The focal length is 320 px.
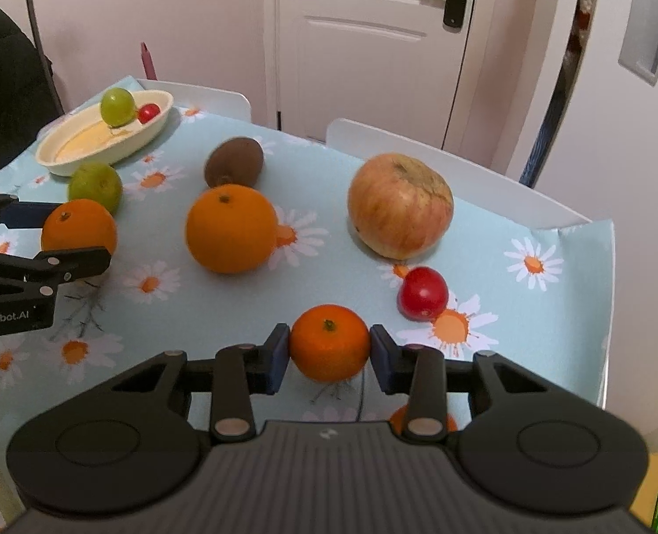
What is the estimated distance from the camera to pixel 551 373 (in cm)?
16.3

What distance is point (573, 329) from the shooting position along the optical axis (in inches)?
6.71

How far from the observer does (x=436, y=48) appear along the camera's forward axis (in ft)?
2.82

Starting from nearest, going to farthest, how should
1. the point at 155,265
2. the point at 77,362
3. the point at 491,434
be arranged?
1. the point at 491,434
2. the point at 77,362
3. the point at 155,265

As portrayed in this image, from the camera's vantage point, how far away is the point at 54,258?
0.411 ft

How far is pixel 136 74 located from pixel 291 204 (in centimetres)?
93.2

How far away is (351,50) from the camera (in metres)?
1.02

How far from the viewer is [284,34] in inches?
42.58

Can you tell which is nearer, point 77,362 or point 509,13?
point 77,362

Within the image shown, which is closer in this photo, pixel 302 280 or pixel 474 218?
pixel 302 280

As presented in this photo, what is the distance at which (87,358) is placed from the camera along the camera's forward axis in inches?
6.24

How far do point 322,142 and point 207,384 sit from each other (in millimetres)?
1435

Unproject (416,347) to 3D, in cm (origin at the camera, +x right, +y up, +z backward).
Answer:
(2.8, -2.6, -10.2)

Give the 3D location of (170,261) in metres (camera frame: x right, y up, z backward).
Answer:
(-0.113, 0.003, -0.214)

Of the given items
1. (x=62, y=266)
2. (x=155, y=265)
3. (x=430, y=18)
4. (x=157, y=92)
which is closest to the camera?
(x=62, y=266)

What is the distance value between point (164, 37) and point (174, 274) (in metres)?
1.01

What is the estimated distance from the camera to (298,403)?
0.16 m

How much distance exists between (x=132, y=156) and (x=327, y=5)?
105.8 cm

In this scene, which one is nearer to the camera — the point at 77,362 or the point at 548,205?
the point at 77,362

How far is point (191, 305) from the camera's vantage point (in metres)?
0.19

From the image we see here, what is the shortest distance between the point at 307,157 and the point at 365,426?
0.923 ft

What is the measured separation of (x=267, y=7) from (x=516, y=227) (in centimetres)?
133.6

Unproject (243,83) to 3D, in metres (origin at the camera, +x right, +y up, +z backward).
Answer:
(-0.359, 0.766, -1.183)
